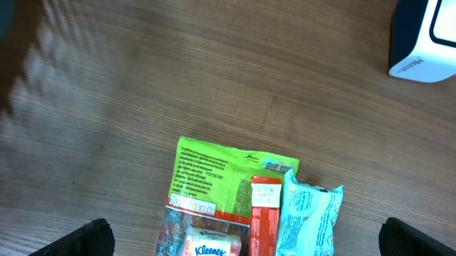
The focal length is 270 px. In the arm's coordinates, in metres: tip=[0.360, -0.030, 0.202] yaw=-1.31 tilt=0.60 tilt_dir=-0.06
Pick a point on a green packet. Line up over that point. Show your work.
Green packet: at (215, 167)
Where the gripper would land: (207, 190)
Gap right in the image ~ 0.007 m
Gap up in the image ~ 0.024 m
Image right, in the arm's axes = (cos(yaw), sin(yaw)) = (cos(-1.31), sin(-1.31)) = (0.258, -0.966)
Image up, in the arm's axes = (-sin(yaw), cos(yaw)) = (0.966, 0.258)
Move = gap right * image right + gap up * image up = 0.007 * (0.258, -0.966) + 0.024 * (0.966, 0.258) = (0.025, -0.001) m
Target = tip + move = (0.360, -0.030) + (0.025, -0.001) = (0.385, -0.031) m
Length of the move = sqrt(0.025**2 + (-0.001)**2) = 0.025 m
Lined up to begin with (within 0.02 m)? 0.025 >= 0.02, so no
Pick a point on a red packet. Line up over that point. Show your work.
Red packet: at (266, 186)
Where the gripper would land: (207, 190)
Gap right in the image ~ 0.062 m
Gap up in the image ~ 0.004 m
Image right, in the arm's axes = (cos(yaw), sin(yaw)) = (cos(-1.31), sin(-1.31)) = (0.258, -0.966)
Image up, in the arm's axes = (-sin(yaw), cos(yaw)) = (0.966, 0.258)
Move = gap right * image right + gap up * image up = 0.062 * (0.258, -0.966) + 0.004 * (0.966, 0.258) = (0.020, -0.059) m
Target = tip + move = (0.360, -0.030) + (0.020, -0.059) = (0.380, -0.089) m
Length of the move = sqrt(0.020**2 + (-0.059)**2) = 0.062 m
Lined up to begin with (within 0.02 m)? 0.062 >= 0.02, so no
